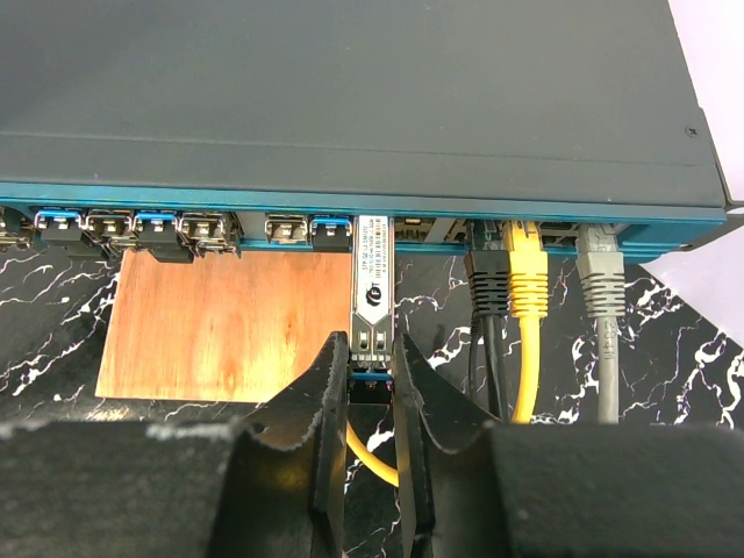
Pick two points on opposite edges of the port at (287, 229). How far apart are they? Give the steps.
Real size ≈ 1.4 cm
Opposite edges: (265, 229), (308, 229)
Apparent size = 308 − 265 = 43 px
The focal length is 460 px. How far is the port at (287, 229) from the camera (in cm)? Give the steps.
Depth = focal length × real size ÷ apparent size = 460 × 1.4 ÷ 43 = 15.0 cm
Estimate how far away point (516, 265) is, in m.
0.154
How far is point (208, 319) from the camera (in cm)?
42.8
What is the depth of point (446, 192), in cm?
14.6
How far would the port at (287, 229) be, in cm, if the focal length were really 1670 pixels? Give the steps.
Depth = focal length × real size ÷ apparent size = 1670 × 1.4 ÷ 43 = 54.4 cm
